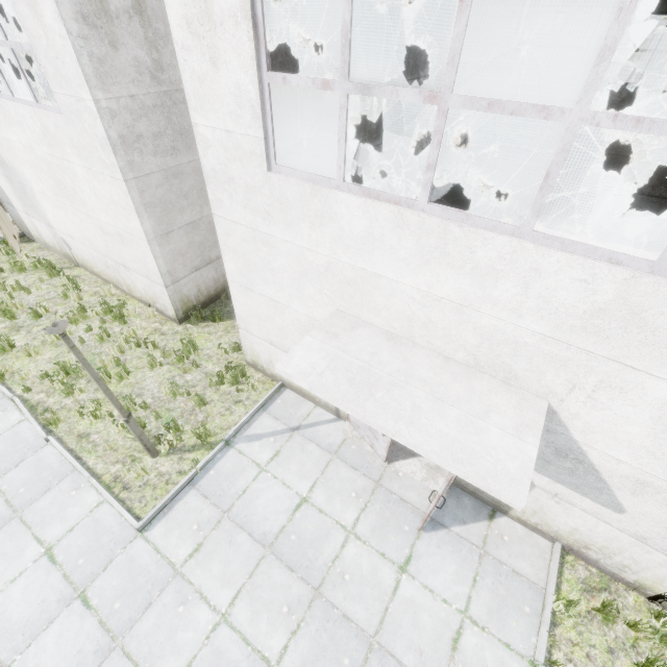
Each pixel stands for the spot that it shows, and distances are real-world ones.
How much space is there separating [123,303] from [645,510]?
475 inches

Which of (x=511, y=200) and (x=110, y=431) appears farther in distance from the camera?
(x=511, y=200)

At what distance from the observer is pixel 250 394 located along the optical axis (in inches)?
309

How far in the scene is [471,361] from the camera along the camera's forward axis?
4.51 metres

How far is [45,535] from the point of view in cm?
563

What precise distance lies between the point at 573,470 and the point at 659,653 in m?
3.00

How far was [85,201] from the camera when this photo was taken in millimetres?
8352

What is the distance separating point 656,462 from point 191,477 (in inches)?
275

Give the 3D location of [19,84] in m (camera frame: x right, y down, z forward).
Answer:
(-25.50, -20.17, 27.06)

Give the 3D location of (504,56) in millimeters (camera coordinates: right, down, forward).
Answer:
(7458, -12037, 14508)

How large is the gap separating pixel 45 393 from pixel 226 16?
8371 millimetres

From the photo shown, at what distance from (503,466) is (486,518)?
3247 mm

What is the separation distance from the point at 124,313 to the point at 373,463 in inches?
314

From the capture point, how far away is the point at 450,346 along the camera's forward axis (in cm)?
457

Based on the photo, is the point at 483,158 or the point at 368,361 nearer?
the point at 368,361

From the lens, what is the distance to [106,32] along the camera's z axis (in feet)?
18.7

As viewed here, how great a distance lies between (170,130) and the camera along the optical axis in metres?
7.20

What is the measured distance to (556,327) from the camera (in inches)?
143

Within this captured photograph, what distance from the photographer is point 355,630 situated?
191 inches

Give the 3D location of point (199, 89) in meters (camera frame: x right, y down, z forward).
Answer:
(-1.79, -3.27, 4.47)

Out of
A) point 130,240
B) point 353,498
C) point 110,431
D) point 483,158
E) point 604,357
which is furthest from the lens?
point 483,158

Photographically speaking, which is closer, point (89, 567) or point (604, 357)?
point (604, 357)

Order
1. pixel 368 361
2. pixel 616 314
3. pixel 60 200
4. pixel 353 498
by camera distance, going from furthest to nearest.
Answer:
pixel 60 200
pixel 353 498
pixel 368 361
pixel 616 314
